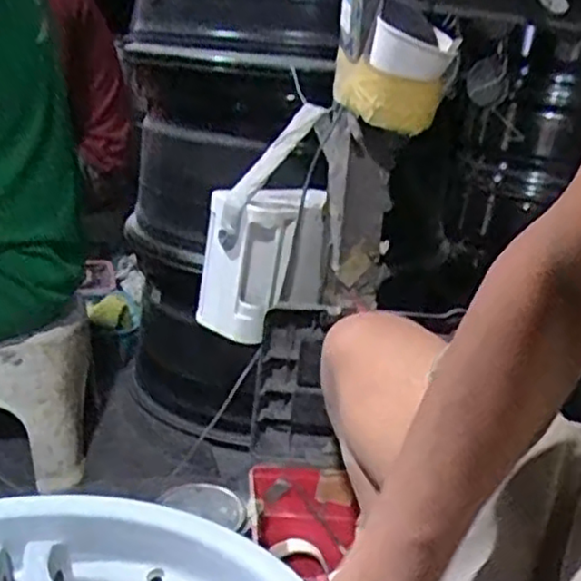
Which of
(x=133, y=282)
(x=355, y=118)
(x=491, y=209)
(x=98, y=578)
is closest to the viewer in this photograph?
(x=98, y=578)

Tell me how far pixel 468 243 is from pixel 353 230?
1071 mm

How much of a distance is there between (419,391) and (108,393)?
30.65 inches

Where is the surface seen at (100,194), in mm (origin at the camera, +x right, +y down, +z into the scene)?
(-395, -199, 1492)

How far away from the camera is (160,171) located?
3.468ft

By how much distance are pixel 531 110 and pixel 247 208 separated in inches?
45.43

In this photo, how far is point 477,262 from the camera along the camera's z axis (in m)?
1.78

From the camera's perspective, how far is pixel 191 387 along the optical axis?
1116 millimetres

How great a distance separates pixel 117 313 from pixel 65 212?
0.25m

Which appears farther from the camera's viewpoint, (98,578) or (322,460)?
(322,460)

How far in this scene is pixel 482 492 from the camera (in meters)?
0.39

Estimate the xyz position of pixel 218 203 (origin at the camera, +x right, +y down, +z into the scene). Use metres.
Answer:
(-0.077, -0.093, 0.766)

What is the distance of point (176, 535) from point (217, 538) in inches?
1.50

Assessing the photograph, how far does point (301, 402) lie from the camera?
0.81m

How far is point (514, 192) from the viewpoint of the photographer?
1.73 meters

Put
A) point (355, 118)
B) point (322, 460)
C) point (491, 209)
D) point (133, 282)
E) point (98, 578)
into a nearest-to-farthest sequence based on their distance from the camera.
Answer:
1. point (98, 578)
2. point (355, 118)
3. point (322, 460)
4. point (133, 282)
5. point (491, 209)

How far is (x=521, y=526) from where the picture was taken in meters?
0.45

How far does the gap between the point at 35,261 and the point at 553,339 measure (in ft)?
2.10

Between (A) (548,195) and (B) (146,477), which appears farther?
(A) (548,195)

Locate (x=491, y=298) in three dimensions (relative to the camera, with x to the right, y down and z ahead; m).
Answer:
(0.121, 0.005, 0.425)

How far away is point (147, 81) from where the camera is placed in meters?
1.00

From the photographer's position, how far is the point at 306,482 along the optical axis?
81.0 cm

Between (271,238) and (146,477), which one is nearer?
(271,238)
